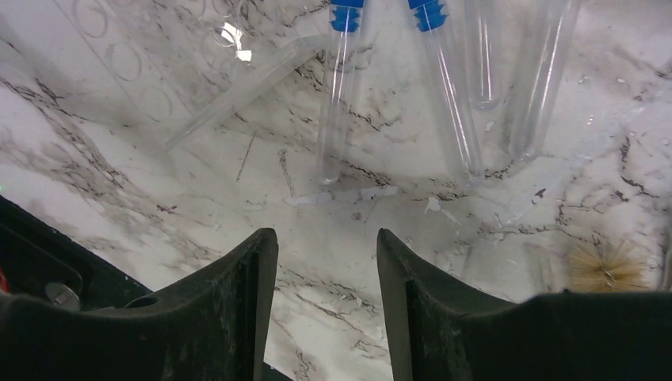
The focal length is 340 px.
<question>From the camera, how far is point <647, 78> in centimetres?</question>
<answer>12.4cm.</answer>
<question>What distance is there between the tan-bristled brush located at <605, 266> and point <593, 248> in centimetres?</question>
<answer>1.1cm.</answer>
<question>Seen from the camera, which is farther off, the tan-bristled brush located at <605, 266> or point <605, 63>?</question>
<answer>The tan-bristled brush located at <605, 266>.</answer>
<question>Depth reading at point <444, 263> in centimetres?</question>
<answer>17.8cm.</answer>
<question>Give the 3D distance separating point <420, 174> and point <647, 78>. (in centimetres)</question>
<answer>8.9cm.</answer>
